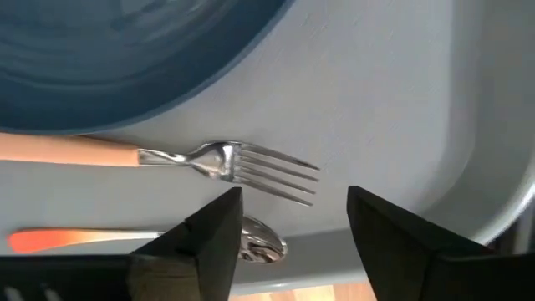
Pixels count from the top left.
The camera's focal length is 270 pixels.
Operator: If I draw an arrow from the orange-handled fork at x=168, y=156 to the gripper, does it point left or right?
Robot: Right.
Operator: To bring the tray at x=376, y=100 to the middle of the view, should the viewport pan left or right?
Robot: Right.
